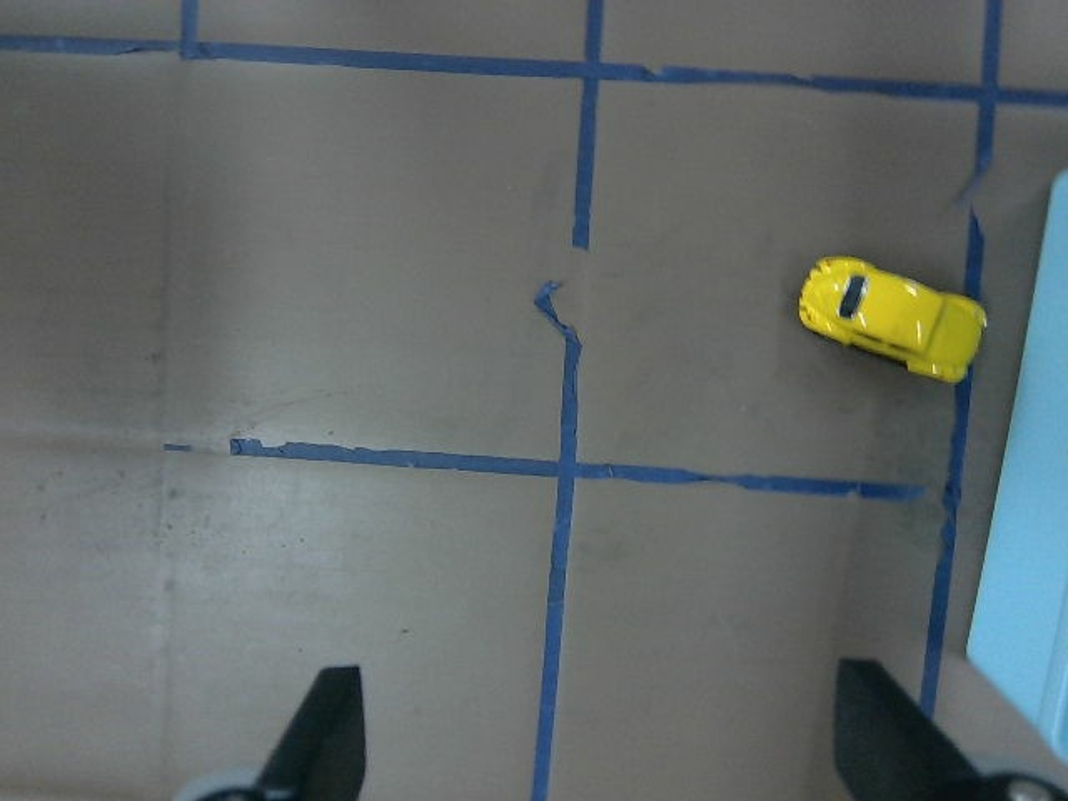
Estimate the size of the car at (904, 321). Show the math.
Real size ≈ 10.4 cm
Endpoints: (803, 285), (976, 348)
Size in pixels = sqrt((976 - 803)^2 + (348 - 285)^2) = 184 px
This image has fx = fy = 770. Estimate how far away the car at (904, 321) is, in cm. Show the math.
Depth = focal length * real size / size in pixels = 770 * 10.4 / 184 = 43.5 cm
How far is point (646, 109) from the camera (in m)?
0.462
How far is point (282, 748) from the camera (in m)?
0.116
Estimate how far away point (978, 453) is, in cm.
47.5
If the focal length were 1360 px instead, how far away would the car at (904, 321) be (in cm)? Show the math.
Depth = focal length * real size / size in pixels = 1360 * 10.4 / 184 = 76.9 cm
